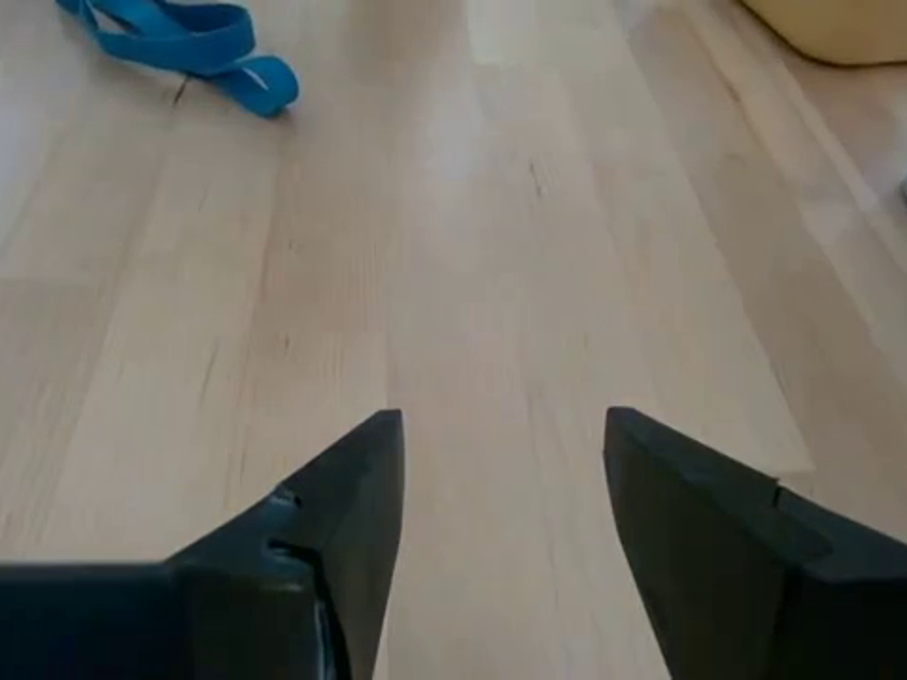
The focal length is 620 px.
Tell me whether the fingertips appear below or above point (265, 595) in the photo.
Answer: In the photo, the fingertips are above point (265, 595).
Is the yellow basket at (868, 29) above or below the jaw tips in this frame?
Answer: The yellow basket at (868, 29) appears above the jaw tips in the frame.
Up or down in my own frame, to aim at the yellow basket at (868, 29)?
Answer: Up, in its own frame.
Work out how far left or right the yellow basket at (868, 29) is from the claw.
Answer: Looks like 22.6 centimetres right.
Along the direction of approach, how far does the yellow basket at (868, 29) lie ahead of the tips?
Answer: About 28.4 centimetres.
